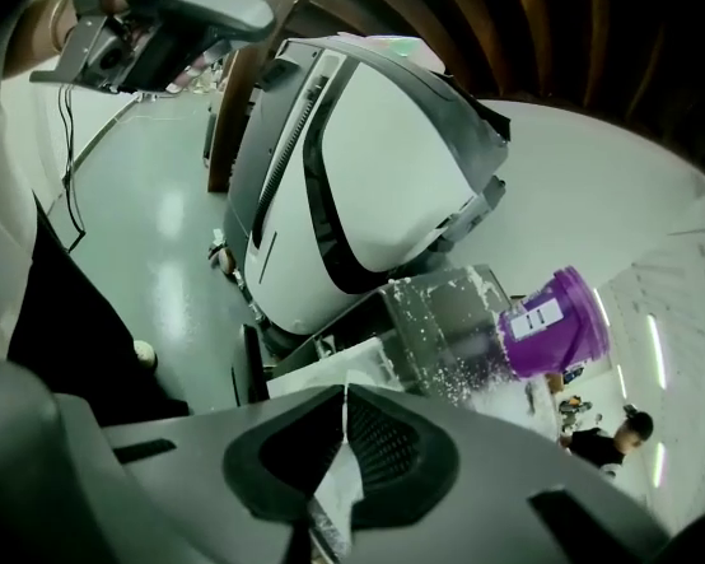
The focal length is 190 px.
From where this photo was taken, how far away is the spot at <197, 329>?
Options: 74 cm | 34 cm | 158 cm | 16 cm
-> 74 cm
What's farther from the viewpoint: the spot at <253, 261> or the spot at <208, 297>?
Options: the spot at <253, 261> | the spot at <208, 297>
-> the spot at <208, 297>
Which one is farther, camera-wise: the spot at <376, 186> or the spot at <229, 133>?
Options: the spot at <376, 186> | the spot at <229, 133>
-> the spot at <229, 133>
Estimate the distance between the camera and the spot at <457, 141>.
Options: 25 cm | 12 cm
-> 25 cm
